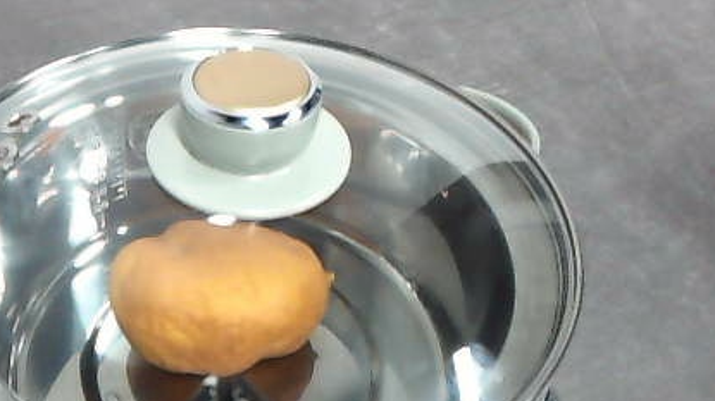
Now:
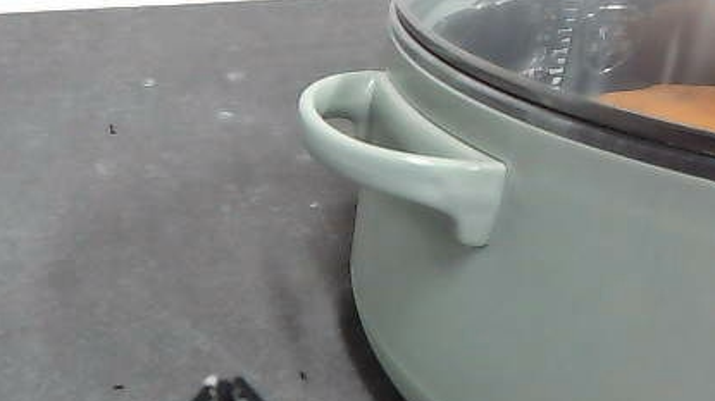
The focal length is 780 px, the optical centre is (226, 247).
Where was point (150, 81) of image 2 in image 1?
out of view
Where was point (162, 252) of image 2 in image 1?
out of view
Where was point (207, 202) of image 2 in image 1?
out of view
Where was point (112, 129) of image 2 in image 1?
out of view
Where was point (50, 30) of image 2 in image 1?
out of view
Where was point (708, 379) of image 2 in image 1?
out of view
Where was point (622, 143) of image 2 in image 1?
out of view
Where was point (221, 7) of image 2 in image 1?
out of view
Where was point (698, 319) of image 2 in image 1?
out of view
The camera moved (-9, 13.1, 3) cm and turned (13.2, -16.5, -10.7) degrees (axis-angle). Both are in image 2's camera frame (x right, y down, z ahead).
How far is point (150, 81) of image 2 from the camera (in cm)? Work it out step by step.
In image 1: out of view, so can't triangulate
Depth by eye ≈ 57.4 cm
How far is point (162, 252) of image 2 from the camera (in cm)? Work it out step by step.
In image 1: out of view, so can't triangulate
Depth by eye ≈ 38.5 cm
